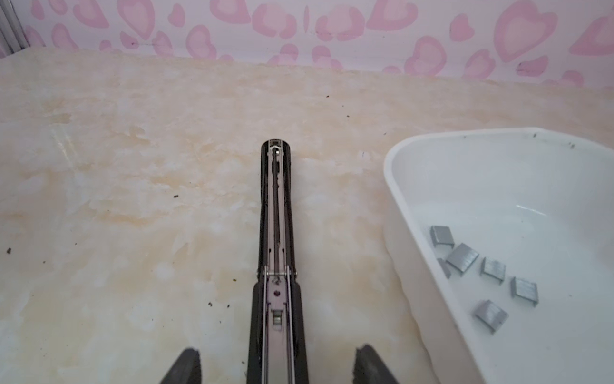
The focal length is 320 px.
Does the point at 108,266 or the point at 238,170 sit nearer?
the point at 108,266

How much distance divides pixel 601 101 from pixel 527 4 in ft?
0.494

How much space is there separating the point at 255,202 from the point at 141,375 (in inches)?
5.73

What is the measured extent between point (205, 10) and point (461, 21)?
39.8cm

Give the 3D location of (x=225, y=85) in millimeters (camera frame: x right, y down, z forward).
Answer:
(-120, -144, 450)

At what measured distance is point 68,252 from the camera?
0.763 ft

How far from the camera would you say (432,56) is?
51.2 centimetres

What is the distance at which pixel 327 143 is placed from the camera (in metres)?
0.354

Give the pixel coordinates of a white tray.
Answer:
(399,172)

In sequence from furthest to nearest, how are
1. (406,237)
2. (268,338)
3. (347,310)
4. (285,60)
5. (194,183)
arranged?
(285,60) > (194,183) > (347,310) > (406,237) > (268,338)

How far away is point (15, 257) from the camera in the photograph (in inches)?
8.92

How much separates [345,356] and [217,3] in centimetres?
52.3

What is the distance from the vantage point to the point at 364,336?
202 millimetres

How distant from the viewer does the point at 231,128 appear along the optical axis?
369mm

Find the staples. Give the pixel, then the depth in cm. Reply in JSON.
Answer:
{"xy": [492, 268], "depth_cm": 23.9}

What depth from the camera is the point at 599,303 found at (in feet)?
0.742

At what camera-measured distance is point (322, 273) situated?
23.3 centimetres

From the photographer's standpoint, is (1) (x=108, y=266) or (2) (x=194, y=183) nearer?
(1) (x=108, y=266)

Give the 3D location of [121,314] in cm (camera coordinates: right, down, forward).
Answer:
(-12.3, 7.6, 20.1)
